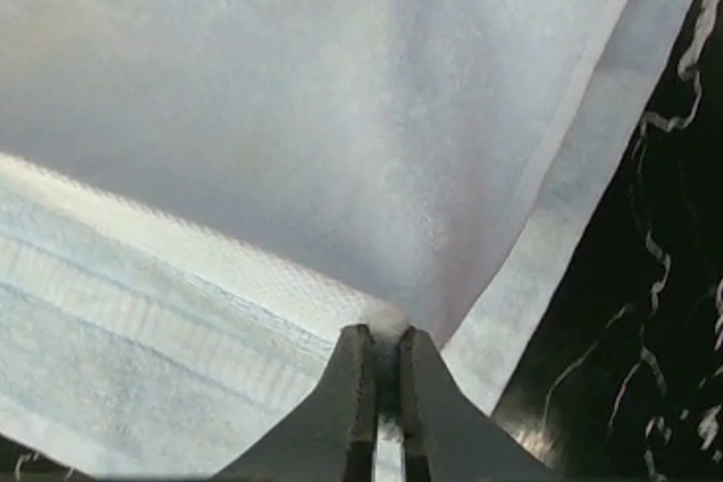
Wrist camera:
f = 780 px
Horizontally, the cloth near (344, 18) is offset from the gripper to the left.
The approach depth from the fingertips to the cloth is about 16.0 cm.
